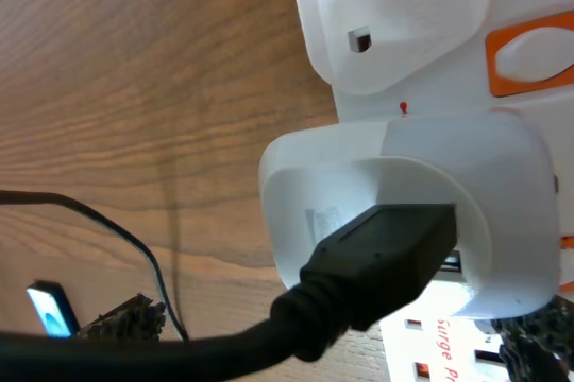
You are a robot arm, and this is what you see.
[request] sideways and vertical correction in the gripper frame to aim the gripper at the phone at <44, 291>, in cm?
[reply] It's 27.5 cm left and 16.9 cm down in the gripper's frame.
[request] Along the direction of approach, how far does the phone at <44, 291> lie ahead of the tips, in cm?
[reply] 20.1 cm forward.
